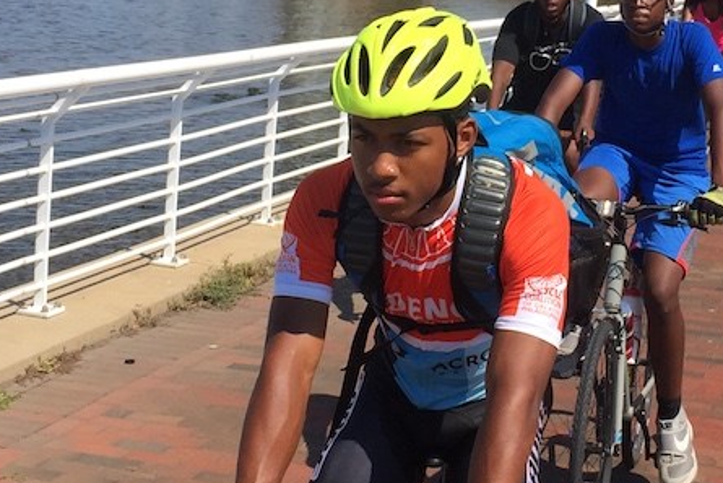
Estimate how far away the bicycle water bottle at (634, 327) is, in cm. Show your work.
Edges: (630, 281), (637, 358)
Real size: about 27.5 cm
Size in the image = sqrt((637 - 630)^2 + (358 - 281)^2) = 77 px
Focal length: about 1740 px
Depth = focal length * real size / size in the image = 1740 * 27.5 / 77 = 621.4 cm
